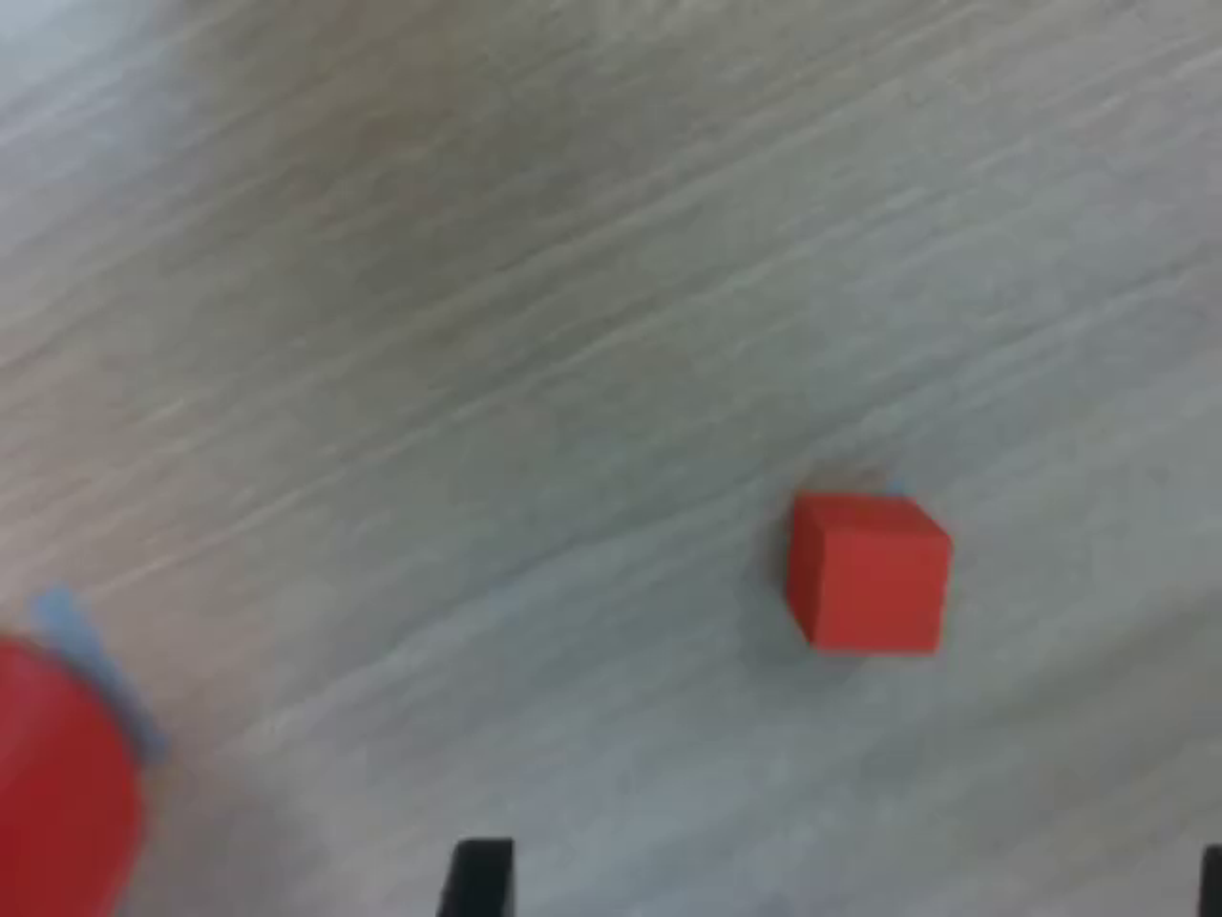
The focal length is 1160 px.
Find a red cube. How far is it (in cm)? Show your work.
Location: (867, 554)
Edge pixels: (788, 569), (948, 579)
Size in pixels = √((948 - 788)² + (579 - 569)²) = 160 px
Real size ≈ 3.4 cm
Depth = focal length × real size / size in pixels = 1160 × 3.4 / 160 = 24.6 cm
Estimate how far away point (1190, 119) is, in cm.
23.7
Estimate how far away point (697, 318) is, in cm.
24.0
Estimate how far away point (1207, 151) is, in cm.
23.9
